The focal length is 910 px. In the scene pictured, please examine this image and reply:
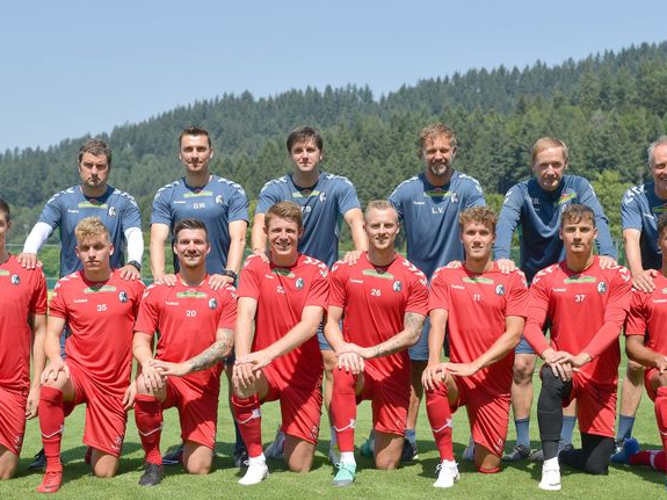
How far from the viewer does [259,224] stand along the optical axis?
24.6 ft

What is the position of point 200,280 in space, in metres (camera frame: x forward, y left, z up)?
(6.67, 0.98, -0.22)

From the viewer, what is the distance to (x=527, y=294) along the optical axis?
6638 mm

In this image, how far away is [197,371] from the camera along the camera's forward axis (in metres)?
6.45

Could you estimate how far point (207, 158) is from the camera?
24.8 feet

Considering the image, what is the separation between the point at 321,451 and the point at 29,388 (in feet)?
7.86

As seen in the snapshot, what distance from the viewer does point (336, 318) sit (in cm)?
671

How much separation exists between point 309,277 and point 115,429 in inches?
69.6

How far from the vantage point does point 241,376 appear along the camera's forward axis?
20.4ft

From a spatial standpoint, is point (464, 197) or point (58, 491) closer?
point (58, 491)

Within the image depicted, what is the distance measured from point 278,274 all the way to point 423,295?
3.56ft

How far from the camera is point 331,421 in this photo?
6.66m

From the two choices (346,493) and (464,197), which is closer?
(346,493)

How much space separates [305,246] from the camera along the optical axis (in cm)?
768

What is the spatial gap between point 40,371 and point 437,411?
278 centimetres

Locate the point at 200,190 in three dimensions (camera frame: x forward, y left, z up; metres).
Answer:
(7.56, 1.11, 0.49)

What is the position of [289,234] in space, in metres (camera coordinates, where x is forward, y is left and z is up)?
(6.58, 0.32, 0.11)

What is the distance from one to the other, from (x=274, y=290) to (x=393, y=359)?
1029 mm

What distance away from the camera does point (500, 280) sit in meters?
6.66

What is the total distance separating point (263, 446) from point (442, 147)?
293cm
